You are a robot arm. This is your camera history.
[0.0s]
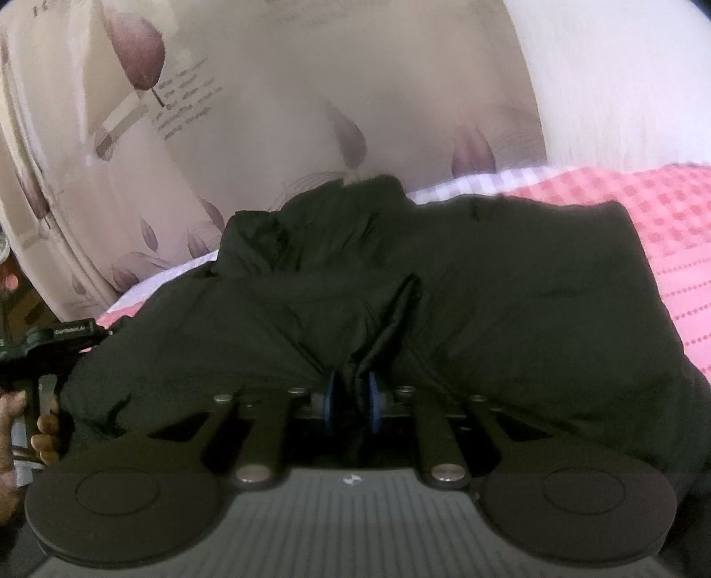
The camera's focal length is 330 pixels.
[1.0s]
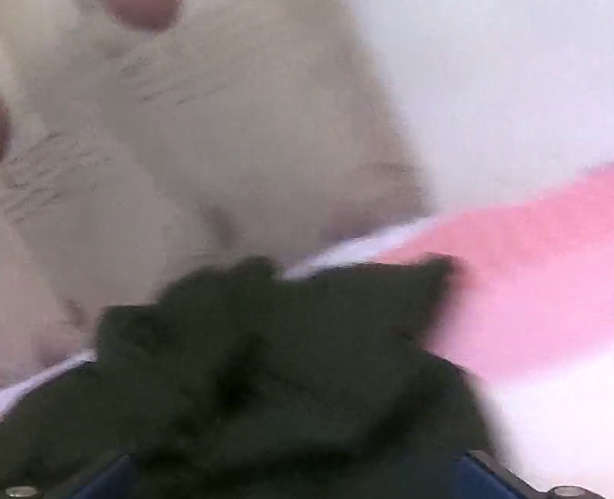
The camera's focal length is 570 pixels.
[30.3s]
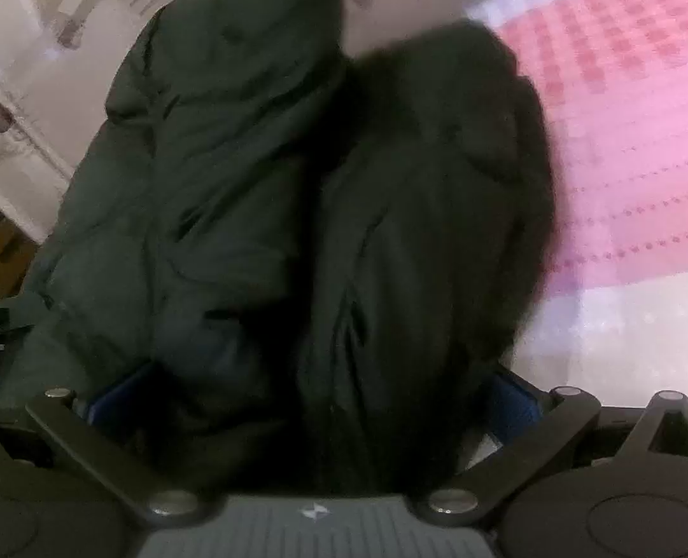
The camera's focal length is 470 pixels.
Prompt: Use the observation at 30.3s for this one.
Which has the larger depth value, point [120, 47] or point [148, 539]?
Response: point [120, 47]

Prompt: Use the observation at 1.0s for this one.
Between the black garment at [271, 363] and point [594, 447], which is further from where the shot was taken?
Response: black garment at [271, 363]

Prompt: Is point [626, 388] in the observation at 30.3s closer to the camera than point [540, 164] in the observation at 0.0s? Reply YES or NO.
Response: YES

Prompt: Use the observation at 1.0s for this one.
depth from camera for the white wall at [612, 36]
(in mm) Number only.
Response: 540

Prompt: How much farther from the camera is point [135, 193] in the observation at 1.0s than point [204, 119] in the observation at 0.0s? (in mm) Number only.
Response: 308

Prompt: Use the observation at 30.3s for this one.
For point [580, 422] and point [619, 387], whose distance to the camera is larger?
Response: point [619, 387]

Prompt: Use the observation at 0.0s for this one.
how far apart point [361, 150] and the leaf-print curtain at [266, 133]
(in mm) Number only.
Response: 136

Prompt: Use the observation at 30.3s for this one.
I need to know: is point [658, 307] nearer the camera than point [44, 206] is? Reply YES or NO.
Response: YES

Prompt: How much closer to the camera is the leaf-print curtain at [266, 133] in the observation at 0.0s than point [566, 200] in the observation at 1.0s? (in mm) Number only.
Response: 113

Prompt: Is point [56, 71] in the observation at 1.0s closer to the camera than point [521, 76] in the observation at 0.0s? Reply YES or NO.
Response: NO

